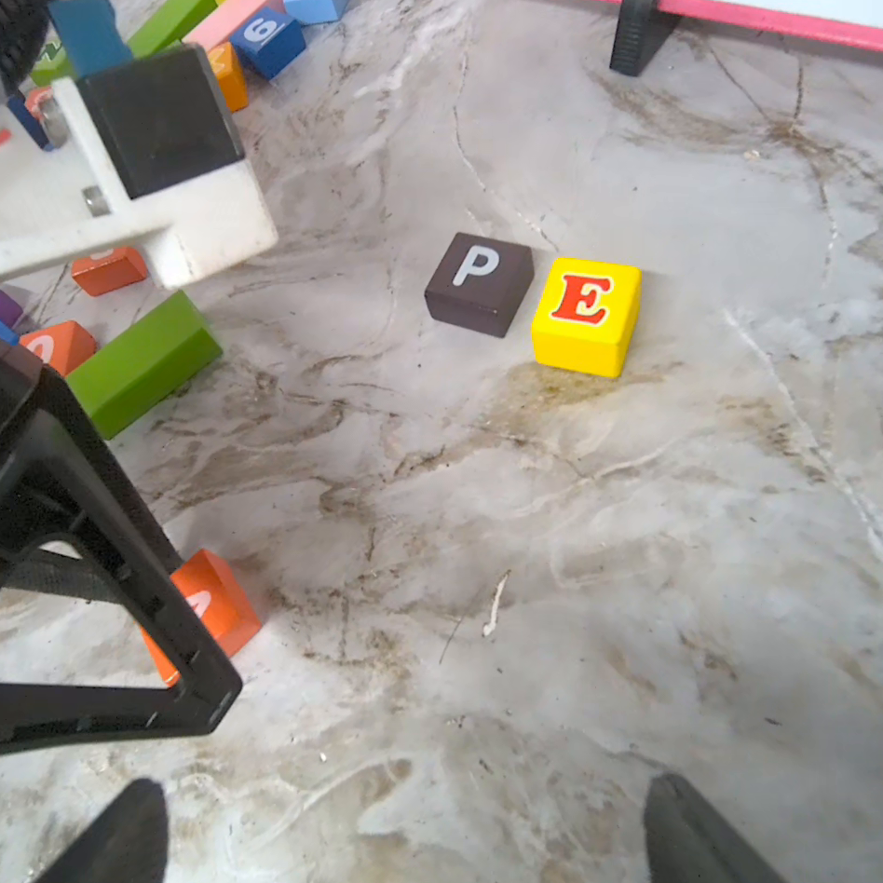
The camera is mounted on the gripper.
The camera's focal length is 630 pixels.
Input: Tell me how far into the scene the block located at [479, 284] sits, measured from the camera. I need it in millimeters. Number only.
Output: 222
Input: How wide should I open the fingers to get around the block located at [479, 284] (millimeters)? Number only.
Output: 33
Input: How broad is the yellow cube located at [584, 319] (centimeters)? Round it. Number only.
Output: 3
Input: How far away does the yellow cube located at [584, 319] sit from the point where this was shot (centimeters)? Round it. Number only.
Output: 20
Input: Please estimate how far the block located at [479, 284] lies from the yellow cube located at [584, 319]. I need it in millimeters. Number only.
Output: 42
